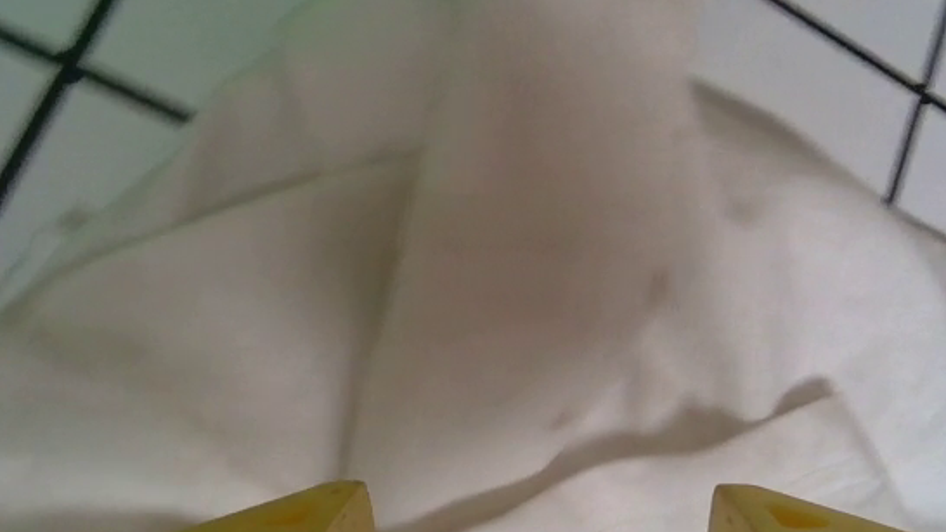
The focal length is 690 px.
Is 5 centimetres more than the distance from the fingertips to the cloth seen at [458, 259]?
no

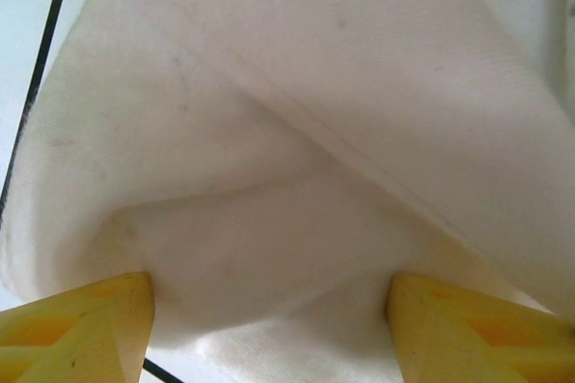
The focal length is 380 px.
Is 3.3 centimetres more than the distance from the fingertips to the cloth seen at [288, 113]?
no

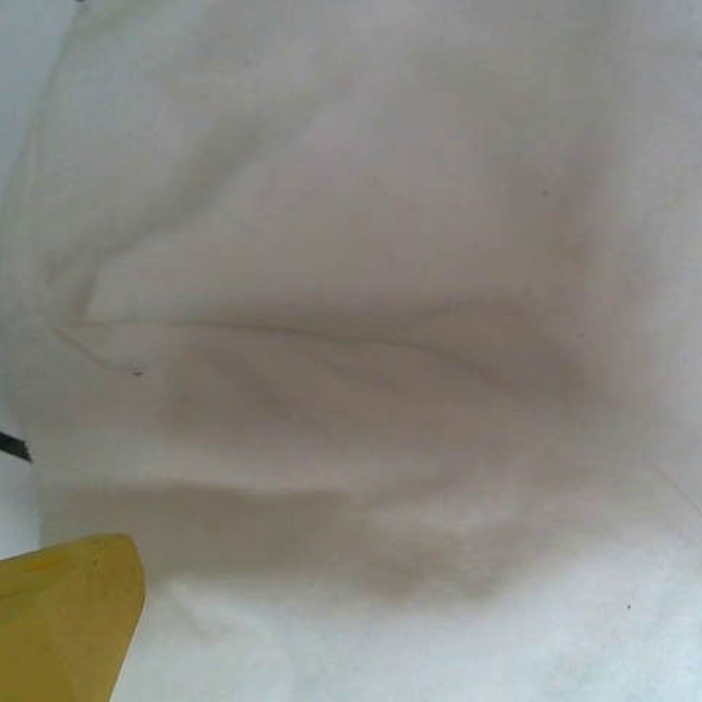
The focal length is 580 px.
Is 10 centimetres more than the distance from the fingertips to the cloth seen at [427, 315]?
yes

